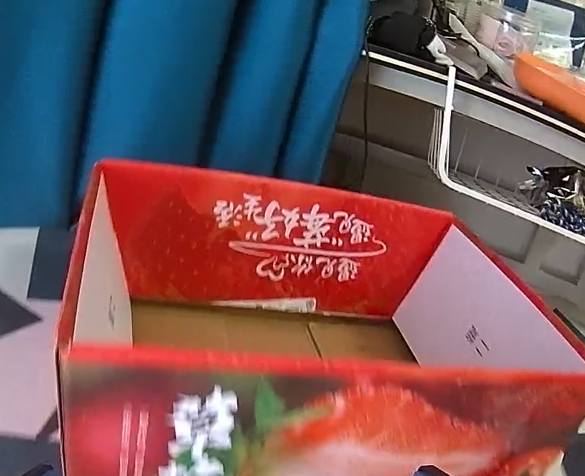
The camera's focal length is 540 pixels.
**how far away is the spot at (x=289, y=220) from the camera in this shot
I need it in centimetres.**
It's about 43.7 cm away.

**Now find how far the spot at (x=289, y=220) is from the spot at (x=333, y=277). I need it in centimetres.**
~6.8 cm

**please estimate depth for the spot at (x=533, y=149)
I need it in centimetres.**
I'd estimate 67.4 cm.

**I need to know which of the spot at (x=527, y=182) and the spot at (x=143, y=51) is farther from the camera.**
the spot at (x=527, y=182)

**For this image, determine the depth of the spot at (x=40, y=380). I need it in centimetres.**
33.8 cm, roughly.

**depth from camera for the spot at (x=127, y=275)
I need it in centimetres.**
42.2 cm or so.

